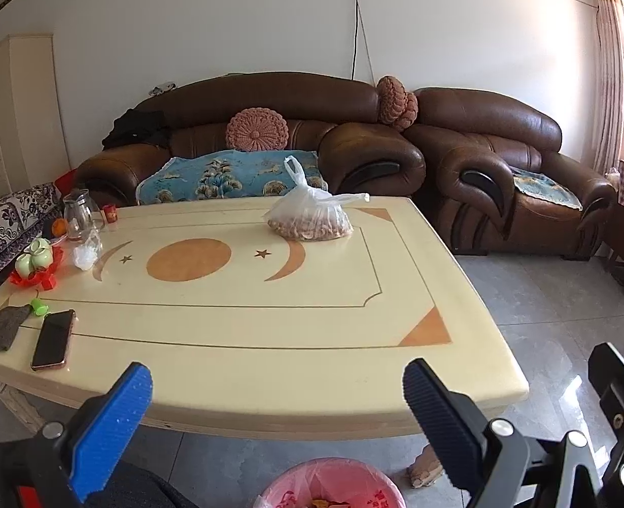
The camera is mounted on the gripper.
Locate a desk with one point. Answer: (x=331, y=367)
Depth to the crumpled white wad, please. Don't use digits. Answer: sixty-three centimetres
Distance of the small green cap from camera < 30 centimetres? Reply YES or NO. Answer: NO
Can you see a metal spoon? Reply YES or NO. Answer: NO
Quick one: depth of point (x=101, y=336)? Don't use digits. Answer: forty-six centimetres
